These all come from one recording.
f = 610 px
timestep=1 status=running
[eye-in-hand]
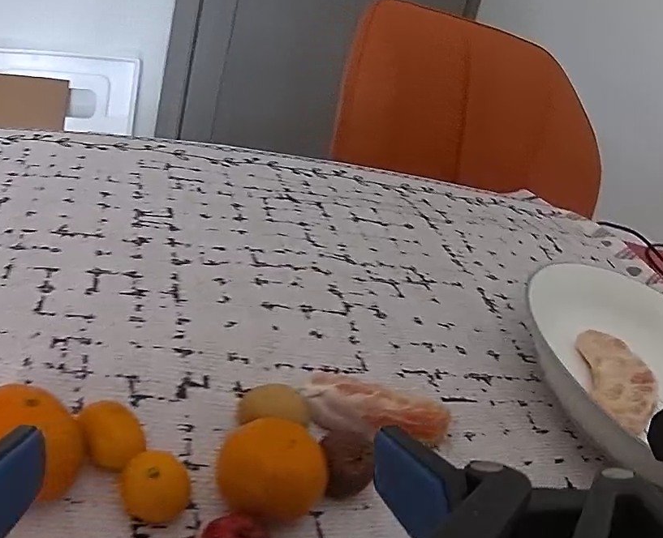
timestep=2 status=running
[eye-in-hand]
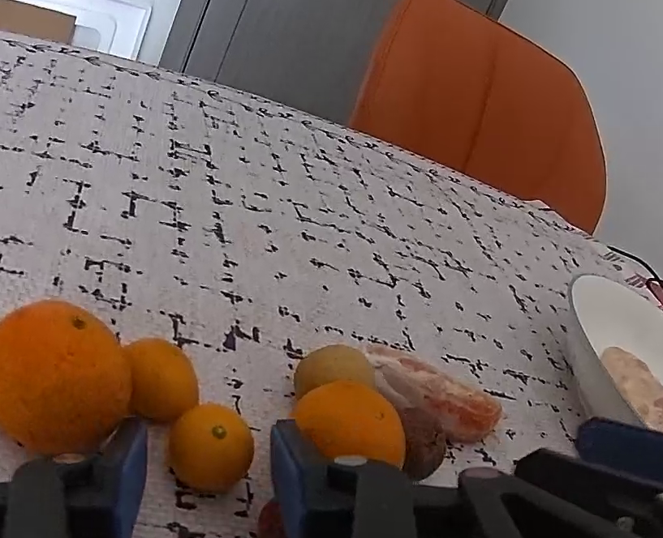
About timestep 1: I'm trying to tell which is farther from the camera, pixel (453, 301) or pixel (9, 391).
pixel (453, 301)
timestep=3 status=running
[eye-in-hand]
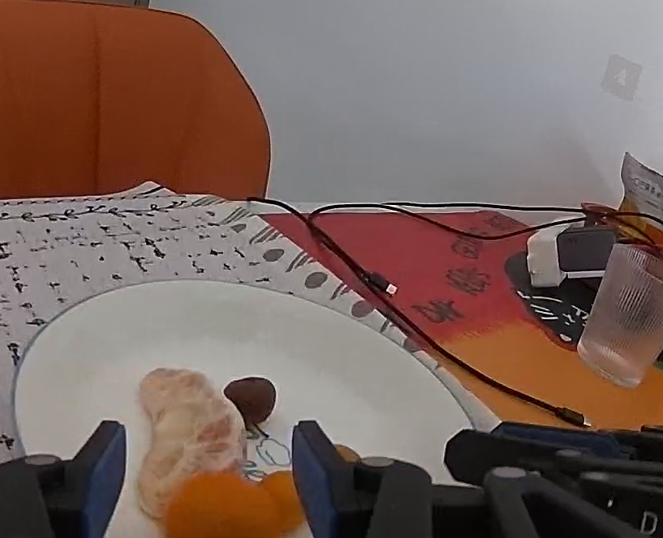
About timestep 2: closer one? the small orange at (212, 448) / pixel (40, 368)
pixel (40, 368)
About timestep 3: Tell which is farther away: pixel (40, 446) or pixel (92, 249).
pixel (92, 249)
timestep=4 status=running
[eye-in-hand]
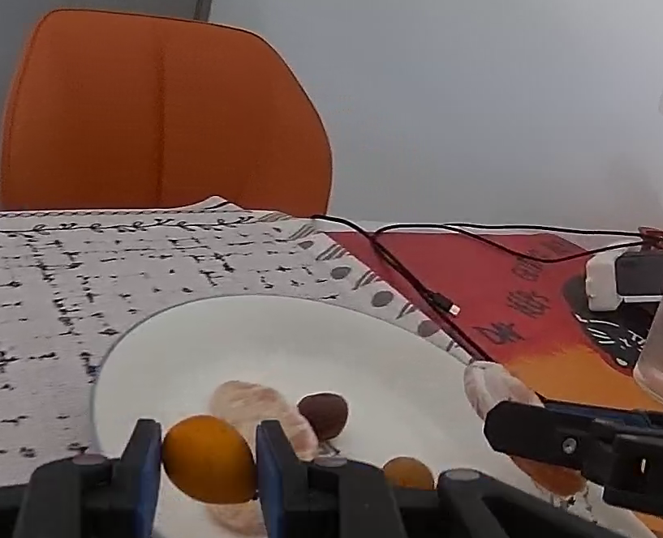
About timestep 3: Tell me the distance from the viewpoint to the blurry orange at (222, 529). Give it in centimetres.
17.5 cm
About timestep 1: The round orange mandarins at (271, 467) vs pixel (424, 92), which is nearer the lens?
the round orange mandarins at (271, 467)
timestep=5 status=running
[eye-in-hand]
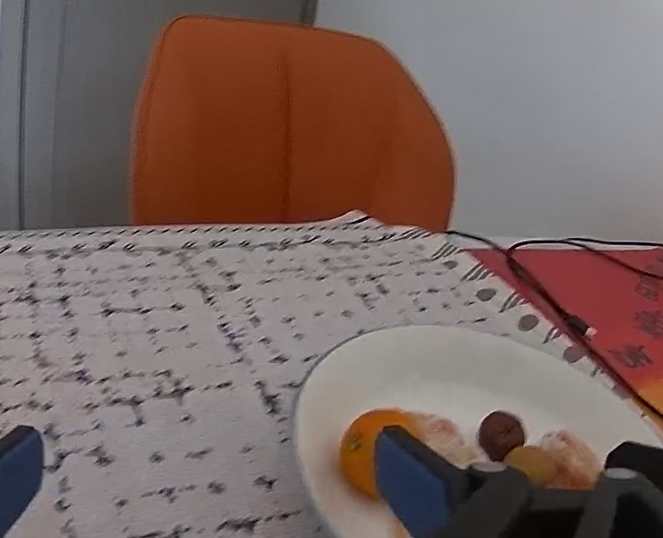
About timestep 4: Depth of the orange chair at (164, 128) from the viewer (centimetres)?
76.3 cm
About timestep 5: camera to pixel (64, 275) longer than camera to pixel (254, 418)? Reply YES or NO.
YES
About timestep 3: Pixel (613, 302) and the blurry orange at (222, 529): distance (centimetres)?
40.3 cm
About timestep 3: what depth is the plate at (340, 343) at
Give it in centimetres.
32.5 cm
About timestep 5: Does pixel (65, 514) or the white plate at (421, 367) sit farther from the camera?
the white plate at (421, 367)
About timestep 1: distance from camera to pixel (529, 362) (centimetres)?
33.8 cm
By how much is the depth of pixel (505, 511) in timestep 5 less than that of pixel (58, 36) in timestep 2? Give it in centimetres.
129.0 cm
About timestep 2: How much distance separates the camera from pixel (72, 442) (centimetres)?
13.4 cm
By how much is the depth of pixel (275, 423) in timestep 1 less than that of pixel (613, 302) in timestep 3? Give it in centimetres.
26.8 cm
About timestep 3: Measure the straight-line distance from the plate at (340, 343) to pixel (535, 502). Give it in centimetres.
23.6 cm
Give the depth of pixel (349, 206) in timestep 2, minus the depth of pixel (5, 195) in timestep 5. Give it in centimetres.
-108.3 cm
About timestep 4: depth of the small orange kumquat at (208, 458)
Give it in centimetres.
13.1 cm
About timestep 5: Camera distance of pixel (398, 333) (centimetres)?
31.8 cm
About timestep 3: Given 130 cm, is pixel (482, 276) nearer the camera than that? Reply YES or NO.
YES
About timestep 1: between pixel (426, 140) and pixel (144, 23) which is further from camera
pixel (144, 23)
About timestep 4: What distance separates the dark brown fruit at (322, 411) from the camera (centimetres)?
27.6 cm
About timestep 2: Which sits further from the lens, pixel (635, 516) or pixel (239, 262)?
pixel (239, 262)
